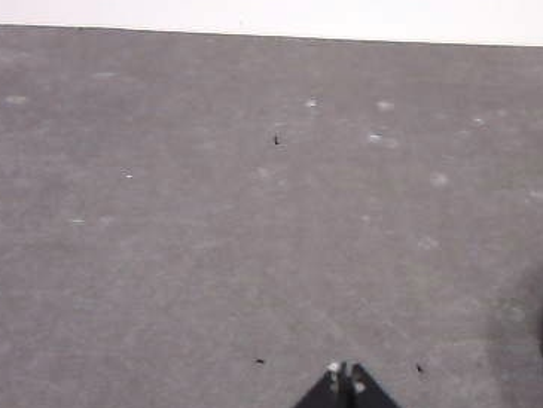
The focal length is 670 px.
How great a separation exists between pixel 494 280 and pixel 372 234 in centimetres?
7.8

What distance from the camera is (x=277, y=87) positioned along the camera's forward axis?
0.625 m

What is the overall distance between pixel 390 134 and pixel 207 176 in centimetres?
15.9

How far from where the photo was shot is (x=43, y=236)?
0.399 m

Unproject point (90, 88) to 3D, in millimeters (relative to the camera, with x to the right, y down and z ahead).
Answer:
(-153, -98, 609)

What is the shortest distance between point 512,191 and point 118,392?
29.7 centimetres

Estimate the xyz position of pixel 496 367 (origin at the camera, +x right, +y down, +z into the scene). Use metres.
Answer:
(0.104, 0.076, 0.301)

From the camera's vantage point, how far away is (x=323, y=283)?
35.9 cm

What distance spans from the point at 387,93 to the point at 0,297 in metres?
0.390

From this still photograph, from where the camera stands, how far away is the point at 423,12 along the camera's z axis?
752 mm

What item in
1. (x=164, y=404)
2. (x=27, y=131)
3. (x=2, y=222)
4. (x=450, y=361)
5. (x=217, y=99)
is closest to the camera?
(x=164, y=404)

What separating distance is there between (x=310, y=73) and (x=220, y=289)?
35.7 cm

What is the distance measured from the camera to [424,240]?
0.398 metres

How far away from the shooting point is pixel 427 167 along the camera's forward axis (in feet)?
1.596

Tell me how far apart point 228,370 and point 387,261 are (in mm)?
122

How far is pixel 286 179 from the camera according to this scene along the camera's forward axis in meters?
0.466

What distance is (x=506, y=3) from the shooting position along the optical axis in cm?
74.2

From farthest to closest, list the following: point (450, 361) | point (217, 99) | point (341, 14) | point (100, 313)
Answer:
point (341, 14) > point (217, 99) > point (100, 313) > point (450, 361)

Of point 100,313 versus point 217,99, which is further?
point 217,99

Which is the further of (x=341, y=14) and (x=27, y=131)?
(x=341, y=14)

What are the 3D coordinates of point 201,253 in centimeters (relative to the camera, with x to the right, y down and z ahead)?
(-3.9, 2.8, 38.4)

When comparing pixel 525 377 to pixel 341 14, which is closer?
pixel 525 377

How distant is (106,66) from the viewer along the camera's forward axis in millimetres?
663
